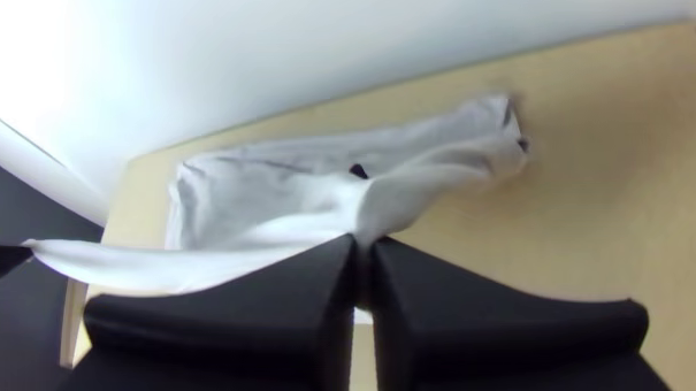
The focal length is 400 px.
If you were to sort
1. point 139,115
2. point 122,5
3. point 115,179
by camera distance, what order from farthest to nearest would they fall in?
1. point 115,179
2. point 139,115
3. point 122,5

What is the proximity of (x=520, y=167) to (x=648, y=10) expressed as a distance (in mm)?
313

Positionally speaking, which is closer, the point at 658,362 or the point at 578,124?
the point at 658,362

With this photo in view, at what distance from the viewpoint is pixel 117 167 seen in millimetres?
985

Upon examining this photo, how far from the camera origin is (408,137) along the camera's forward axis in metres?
0.484

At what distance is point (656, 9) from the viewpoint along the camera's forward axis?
1.227 feet

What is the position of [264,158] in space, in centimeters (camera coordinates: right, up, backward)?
(-13.3, 5.7, -61.6)

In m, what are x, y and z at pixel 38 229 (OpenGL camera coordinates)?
(-1.450, -0.220, -1.437)

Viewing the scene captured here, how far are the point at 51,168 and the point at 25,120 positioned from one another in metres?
0.338

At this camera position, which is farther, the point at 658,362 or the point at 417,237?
the point at 417,237

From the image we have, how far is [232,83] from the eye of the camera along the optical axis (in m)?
0.625

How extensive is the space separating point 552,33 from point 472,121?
18.7cm

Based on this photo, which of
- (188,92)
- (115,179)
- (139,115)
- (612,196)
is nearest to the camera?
(612,196)

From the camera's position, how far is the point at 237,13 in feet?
1.599

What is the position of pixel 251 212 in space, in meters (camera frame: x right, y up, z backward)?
(-0.144, -0.027, -0.582)

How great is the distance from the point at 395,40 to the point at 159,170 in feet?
1.900

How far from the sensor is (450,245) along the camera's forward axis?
0.404 m

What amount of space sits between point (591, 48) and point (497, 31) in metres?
0.133

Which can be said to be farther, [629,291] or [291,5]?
[291,5]

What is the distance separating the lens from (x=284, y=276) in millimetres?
70

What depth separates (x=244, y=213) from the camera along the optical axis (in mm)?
589

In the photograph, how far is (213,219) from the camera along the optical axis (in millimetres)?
624

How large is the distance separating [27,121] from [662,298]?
132.9cm
